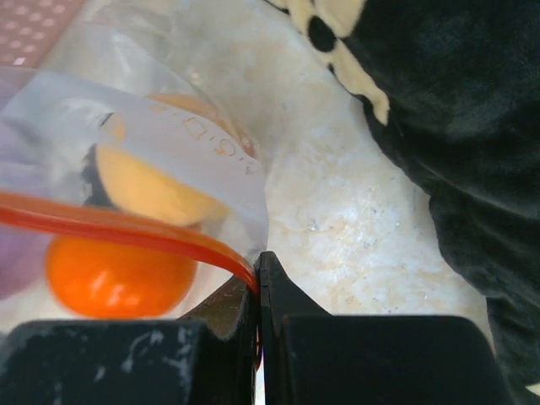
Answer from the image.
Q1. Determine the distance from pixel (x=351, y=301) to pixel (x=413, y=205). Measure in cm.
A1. roughly 11.7 centimetres

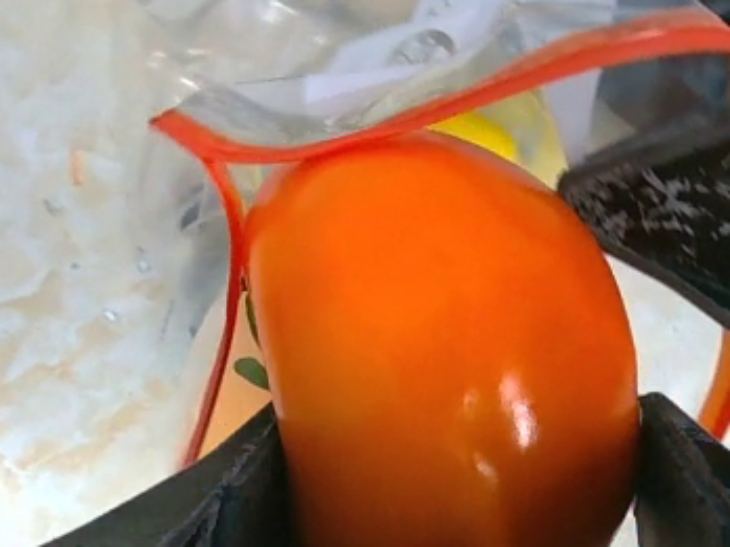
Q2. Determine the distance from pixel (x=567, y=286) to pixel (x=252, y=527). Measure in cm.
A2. roughly 5.4 centimetres

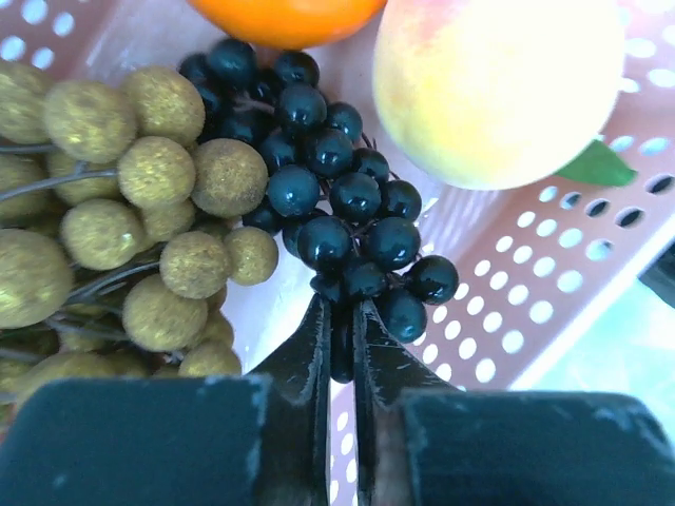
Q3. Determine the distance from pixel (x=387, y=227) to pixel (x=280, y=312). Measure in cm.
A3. roughly 9.9 centimetres

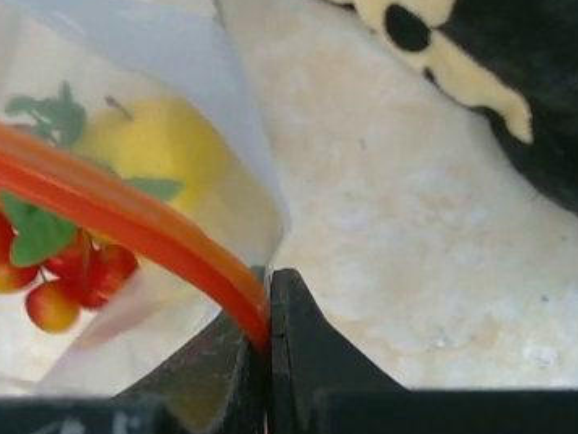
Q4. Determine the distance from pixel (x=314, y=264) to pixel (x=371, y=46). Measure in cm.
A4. roughly 13.3 centimetres

